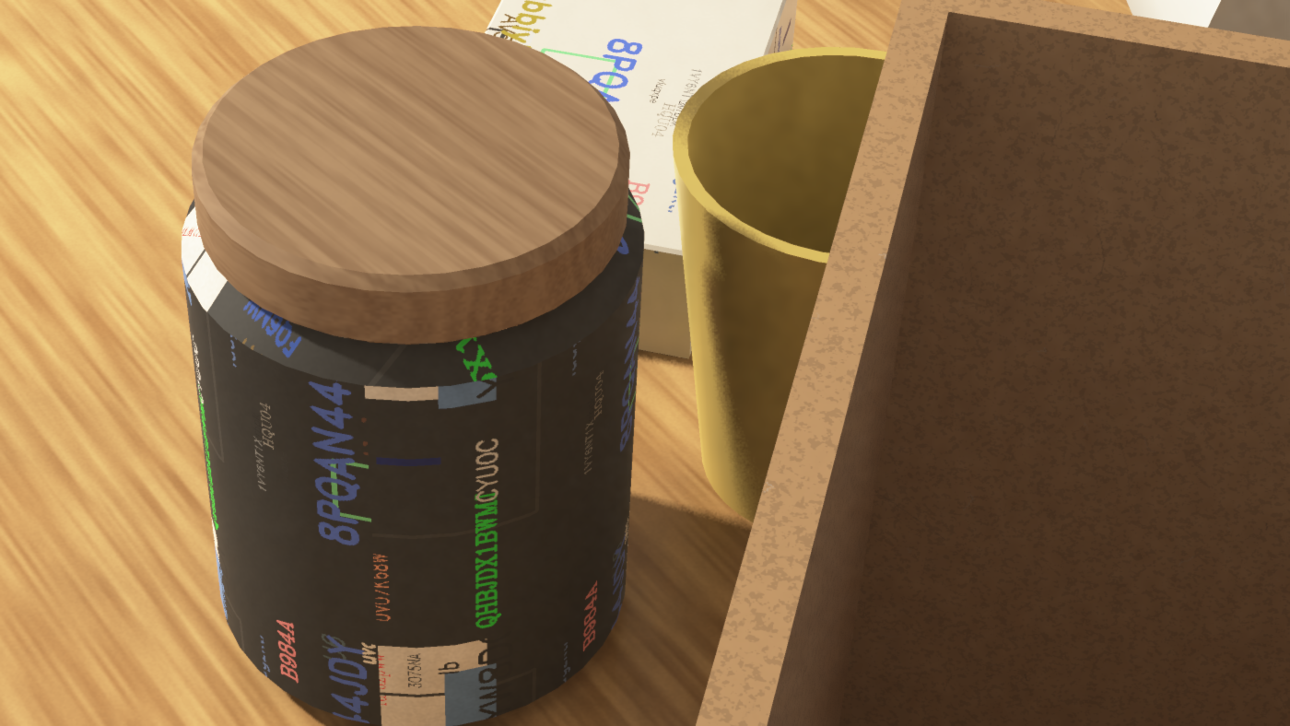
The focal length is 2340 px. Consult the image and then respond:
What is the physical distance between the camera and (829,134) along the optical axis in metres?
0.494

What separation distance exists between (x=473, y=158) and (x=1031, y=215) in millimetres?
99

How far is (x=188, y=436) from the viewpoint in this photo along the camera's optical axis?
0.512m

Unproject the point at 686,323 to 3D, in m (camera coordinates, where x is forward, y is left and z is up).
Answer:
(0.530, -0.009, 0.009)

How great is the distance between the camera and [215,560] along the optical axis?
1.592 feet

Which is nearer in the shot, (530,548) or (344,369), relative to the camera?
(344,369)

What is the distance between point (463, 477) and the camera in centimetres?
40.4

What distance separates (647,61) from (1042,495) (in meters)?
0.208

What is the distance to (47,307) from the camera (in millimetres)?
542

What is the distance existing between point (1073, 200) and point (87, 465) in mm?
241

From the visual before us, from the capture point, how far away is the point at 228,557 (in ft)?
1.459

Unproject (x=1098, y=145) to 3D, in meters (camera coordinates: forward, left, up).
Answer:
(0.351, -0.068, 0.033)

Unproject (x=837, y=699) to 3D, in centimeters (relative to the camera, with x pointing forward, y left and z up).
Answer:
(41.6, -3.4, -6.0)

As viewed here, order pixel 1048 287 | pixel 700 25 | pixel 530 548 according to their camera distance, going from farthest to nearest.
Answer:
pixel 700 25 > pixel 530 548 > pixel 1048 287

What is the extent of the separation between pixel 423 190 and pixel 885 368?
8.8 centimetres

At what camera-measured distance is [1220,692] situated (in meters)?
0.421

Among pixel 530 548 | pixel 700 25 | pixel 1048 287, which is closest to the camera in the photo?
pixel 1048 287

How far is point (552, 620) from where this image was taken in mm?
441

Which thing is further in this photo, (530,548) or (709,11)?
(709,11)

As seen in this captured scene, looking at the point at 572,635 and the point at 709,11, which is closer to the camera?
the point at 572,635

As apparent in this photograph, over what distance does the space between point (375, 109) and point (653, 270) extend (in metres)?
0.123

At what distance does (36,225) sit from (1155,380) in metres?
0.298

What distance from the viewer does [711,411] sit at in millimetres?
487
